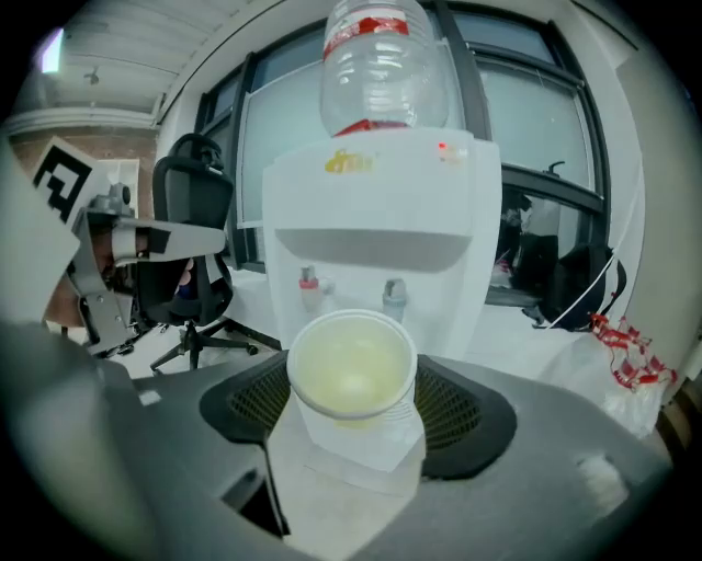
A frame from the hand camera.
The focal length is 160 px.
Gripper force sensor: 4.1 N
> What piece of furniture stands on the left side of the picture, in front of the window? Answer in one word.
Chair
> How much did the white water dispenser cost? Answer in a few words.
Can't tell from the photo.
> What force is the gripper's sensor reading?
The gripper's force sensor reads 4.1 N.
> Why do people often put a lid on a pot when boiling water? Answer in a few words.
To heat it faster.
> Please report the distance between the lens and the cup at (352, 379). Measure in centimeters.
9.2 centimeters.
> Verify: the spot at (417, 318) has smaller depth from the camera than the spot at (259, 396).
No.
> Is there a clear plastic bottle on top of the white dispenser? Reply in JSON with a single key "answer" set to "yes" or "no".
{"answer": "yes"}
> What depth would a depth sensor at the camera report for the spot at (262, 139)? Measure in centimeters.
About 91.7 centimeters.
